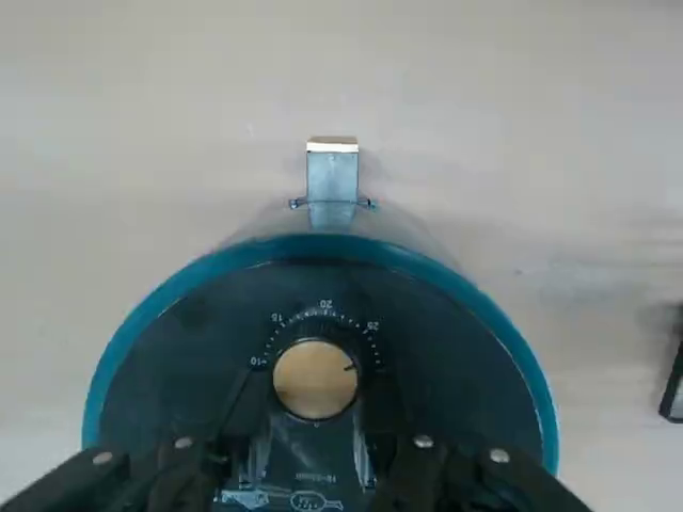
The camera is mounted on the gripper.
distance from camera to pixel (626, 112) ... 16 in.
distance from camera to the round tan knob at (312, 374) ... 6 in.
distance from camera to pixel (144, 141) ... 16 in.
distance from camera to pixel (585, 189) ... 16 in.
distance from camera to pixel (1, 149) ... 16 in.
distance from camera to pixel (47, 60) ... 16 in.
